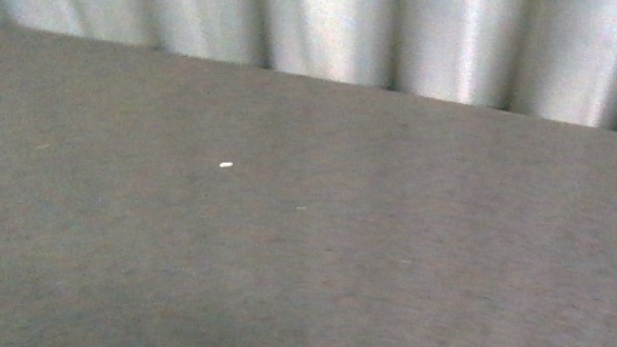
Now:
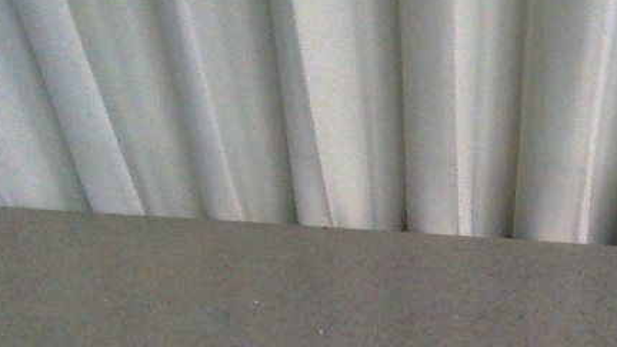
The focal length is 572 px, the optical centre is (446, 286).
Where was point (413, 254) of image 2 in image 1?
[403, 121]
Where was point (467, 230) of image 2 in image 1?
[466, 97]
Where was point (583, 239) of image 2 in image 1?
[591, 121]
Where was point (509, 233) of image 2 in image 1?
[507, 105]
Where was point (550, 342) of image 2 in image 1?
[551, 241]
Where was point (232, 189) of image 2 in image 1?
[191, 18]
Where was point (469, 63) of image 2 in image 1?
out of view
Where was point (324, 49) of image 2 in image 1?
out of view
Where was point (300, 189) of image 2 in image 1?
[275, 28]
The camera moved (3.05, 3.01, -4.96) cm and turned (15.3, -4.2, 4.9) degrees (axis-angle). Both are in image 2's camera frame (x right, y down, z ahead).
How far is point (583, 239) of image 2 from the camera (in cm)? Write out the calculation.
Match in image 1: (591, 121)
Lens distortion: small
Corrected for the turn = (591, 121) rotated by (-15.3, 4.2, -4.9) degrees = (622, 263)
Parallax in x = 622 - 583 = 39 px
Pixels from centre = 622 - 446 = 176 px
Depth = (focal length * move right - pixels from centre * move ahead) / parallax = (572 * 3.05 - 176 * (-4.96)) / 39 = (1744.6 - (-872.96)) / 39 = 2617.56 / 39 = 67.1 cm
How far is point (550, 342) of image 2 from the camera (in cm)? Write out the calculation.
Match in image 1: (551, 241)
Lens distortion: small
Corrected for the turn = (551, 241) rotated by (-15.3, 4.2, -4.9) degrees = (599, 385)
Parallax in x = 599 - 550 = 49 px
Pixels from centre = 599 - 446 = 153 px
Depth = (focal length * move right - pixels from centre * move ahead) / parallax = (572 * 3.05 - 153 * (-4.96)) / 49 = (1744.6 - (-758.88)) / 49 = 2503.48 / 49 = 51.1 cm
